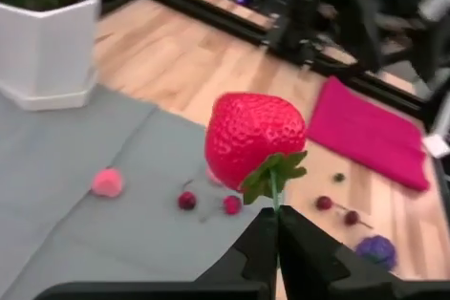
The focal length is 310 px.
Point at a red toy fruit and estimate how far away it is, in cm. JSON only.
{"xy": [255, 135], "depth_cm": 11.5}
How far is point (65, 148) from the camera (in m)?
0.379
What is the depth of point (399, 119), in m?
0.688
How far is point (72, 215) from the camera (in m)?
0.327
